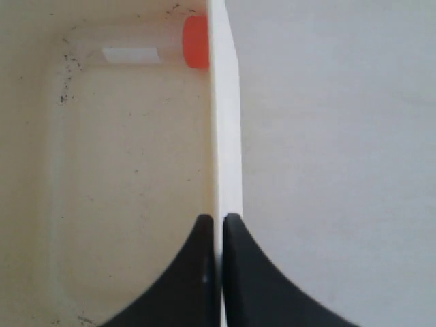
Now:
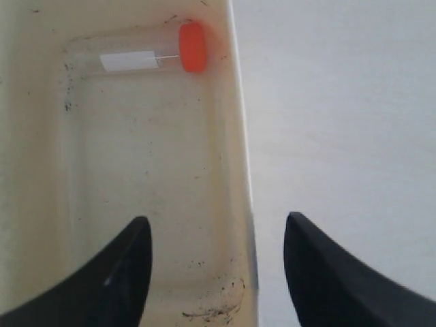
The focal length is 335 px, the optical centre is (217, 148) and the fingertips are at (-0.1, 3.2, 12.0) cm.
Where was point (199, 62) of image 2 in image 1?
[202, 58]
